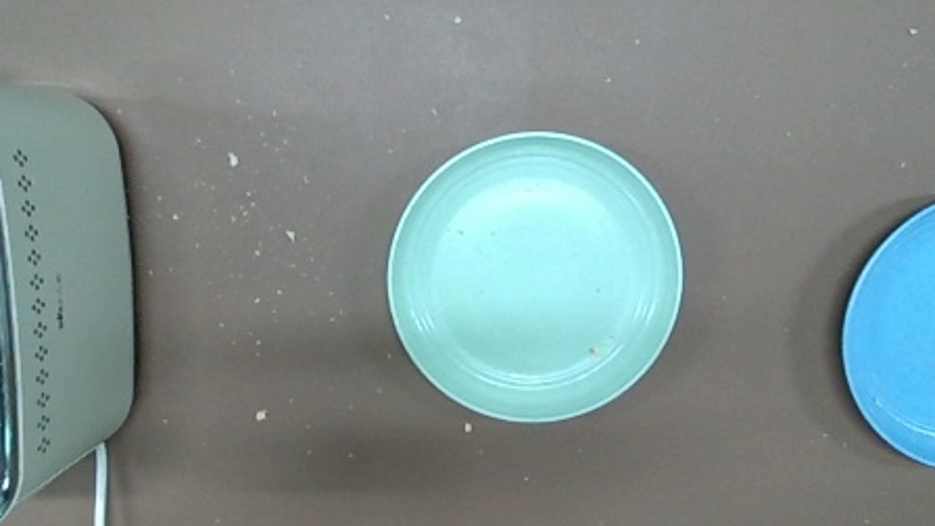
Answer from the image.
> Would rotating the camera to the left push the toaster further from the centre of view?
No.
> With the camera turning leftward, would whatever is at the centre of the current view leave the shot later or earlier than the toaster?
Earlier.
